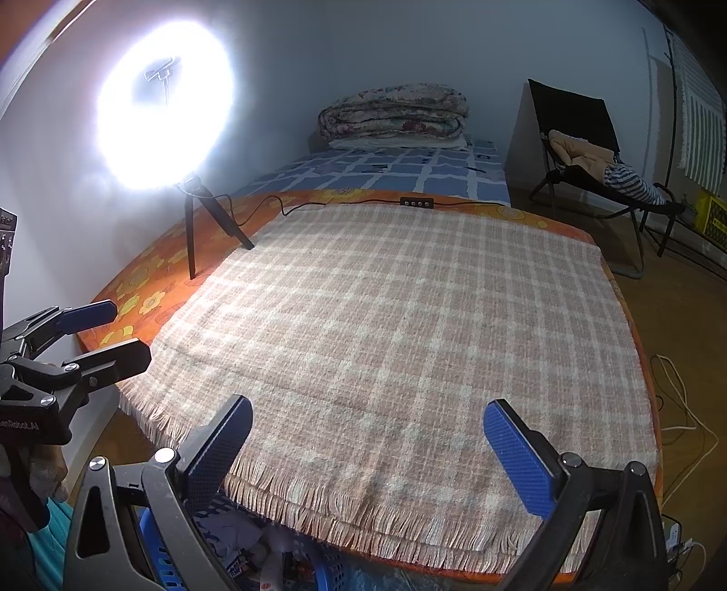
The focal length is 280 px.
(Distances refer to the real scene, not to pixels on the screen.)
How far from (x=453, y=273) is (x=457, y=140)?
44.01 inches

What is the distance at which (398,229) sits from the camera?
1.522ft

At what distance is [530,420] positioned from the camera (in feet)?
0.69

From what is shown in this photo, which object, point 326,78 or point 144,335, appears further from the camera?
point 326,78

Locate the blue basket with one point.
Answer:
(158, 550)

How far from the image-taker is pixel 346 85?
1.31 meters

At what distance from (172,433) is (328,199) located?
0.59 m

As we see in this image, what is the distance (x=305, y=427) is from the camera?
0.766 feet

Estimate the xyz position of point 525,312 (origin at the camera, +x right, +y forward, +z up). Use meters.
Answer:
(0.197, 0.304, 0.004)

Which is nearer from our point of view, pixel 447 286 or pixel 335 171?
pixel 447 286

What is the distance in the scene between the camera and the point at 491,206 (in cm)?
54.4

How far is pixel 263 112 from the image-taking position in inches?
38.93

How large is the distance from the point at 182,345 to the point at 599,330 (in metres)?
0.55

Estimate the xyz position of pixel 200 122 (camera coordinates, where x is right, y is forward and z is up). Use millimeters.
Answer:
(-296, 346, 345)

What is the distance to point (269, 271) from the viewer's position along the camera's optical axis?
0.41 m

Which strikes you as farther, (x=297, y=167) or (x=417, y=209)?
(x=297, y=167)

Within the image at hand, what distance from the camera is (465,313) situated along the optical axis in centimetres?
31.2

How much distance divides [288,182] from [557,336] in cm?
93.9
